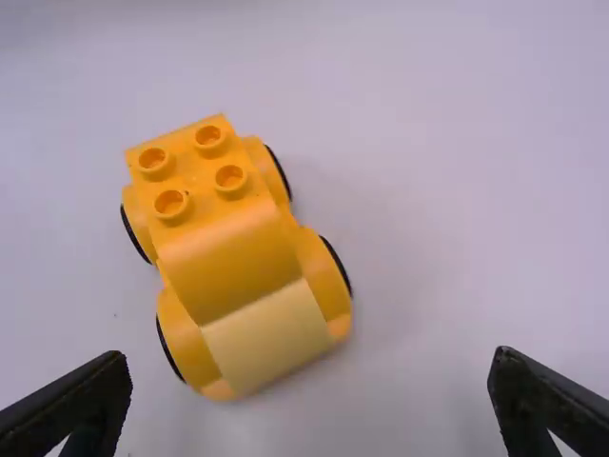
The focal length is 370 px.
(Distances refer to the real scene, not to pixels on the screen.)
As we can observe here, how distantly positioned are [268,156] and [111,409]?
3.58 inches

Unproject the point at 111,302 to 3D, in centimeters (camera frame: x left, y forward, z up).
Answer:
(7.6, 14.5, -2.7)

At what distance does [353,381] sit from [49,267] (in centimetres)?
13.2

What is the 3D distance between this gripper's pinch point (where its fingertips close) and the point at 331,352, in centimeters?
3.7

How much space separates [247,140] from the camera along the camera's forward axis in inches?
5.53

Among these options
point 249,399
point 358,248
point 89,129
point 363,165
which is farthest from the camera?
point 89,129

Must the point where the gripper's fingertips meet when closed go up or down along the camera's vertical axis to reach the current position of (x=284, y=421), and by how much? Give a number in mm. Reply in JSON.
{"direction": "down", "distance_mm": 26}

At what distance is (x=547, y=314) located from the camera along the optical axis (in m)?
0.13

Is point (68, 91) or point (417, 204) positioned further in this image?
point (68, 91)

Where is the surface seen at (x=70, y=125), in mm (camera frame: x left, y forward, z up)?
(124, 195, 57)

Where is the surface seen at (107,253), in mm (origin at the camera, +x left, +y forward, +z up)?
(83, 156, -9)

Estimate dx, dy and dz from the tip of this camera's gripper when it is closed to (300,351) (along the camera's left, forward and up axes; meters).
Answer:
(0.002, 0.013, 0.000)

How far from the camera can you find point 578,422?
6.4cm

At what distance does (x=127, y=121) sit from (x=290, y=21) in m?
0.12

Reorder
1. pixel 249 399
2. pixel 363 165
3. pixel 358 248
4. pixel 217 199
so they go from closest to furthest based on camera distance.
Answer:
1. pixel 217 199
2. pixel 249 399
3. pixel 358 248
4. pixel 363 165

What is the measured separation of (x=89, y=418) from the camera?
8.1 cm

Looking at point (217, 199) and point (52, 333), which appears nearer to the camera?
point (217, 199)

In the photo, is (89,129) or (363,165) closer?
(363,165)

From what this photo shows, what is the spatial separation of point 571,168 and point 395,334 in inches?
4.35

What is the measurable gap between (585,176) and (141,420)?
20.0cm

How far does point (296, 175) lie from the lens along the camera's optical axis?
16.9 centimetres

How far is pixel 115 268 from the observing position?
152 mm

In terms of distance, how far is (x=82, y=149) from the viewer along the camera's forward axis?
0.611 feet

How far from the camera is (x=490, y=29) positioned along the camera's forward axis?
8.37 inches

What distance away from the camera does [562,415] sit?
2.68 inches

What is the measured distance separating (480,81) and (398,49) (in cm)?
4.8

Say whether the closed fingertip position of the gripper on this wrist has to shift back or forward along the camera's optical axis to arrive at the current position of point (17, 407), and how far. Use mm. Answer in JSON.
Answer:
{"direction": "back", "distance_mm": 29}
